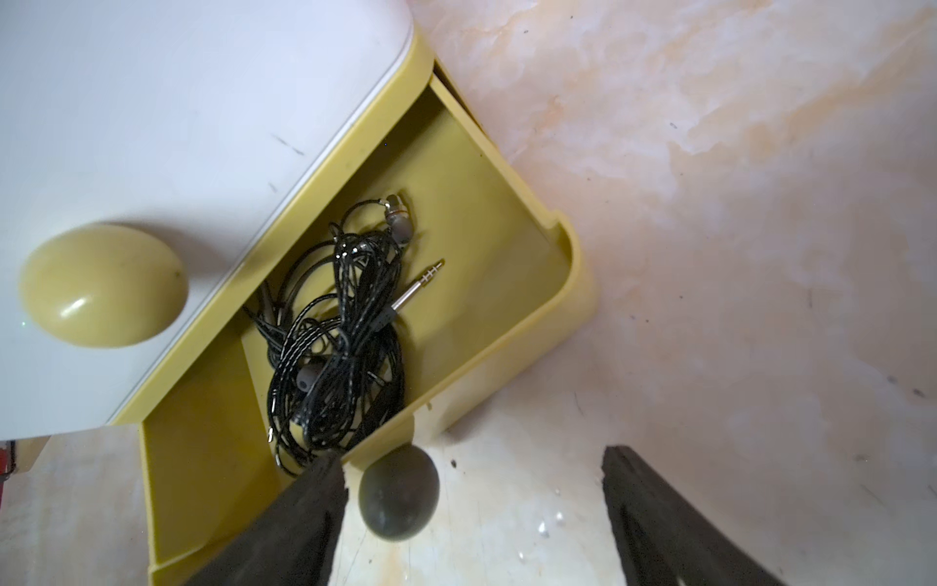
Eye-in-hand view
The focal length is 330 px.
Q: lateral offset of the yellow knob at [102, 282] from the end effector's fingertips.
Left by 0.087 m
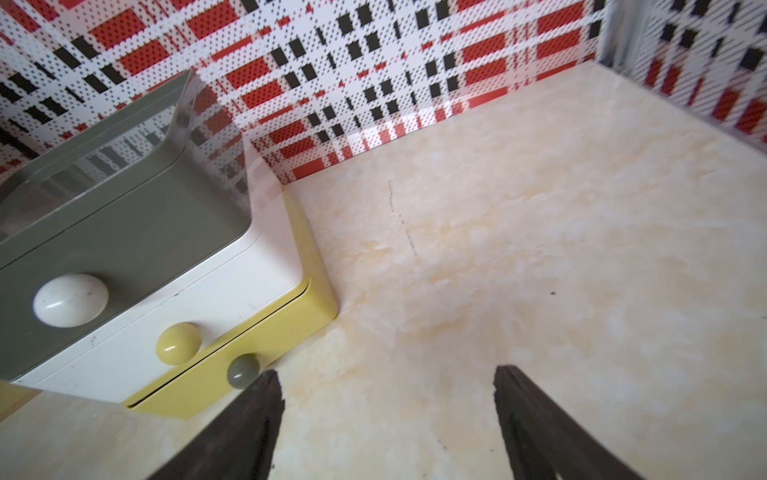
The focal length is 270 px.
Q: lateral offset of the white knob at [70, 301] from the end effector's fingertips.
Left by 0.181 m
